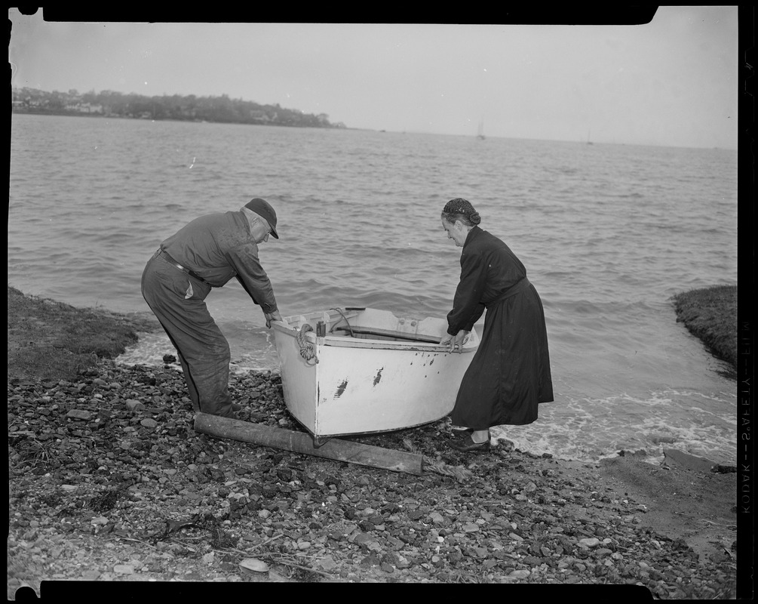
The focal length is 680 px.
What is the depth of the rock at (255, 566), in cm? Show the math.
Edges: (239, 562), (269, 568)
Actual size ~ 17.6 cm
Size in the image = sqrt((269 - 239)**2 + (568 - 562)**2) = 31 px
Depth = focal length * actual size / size in the image = 680 * 17.6 / 31 = 386.1 cm
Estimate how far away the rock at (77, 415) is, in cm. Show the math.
Edges: (66, 414), (91, 416)
Actual size ~ 21.7 cm
Size in the image = sqrt((91 - 66)**2 + (416 - 414)**2) = 25 px
Depth = focal length * actual size / size in the image = 680 * 21.7 / 25 = 590.2 cm
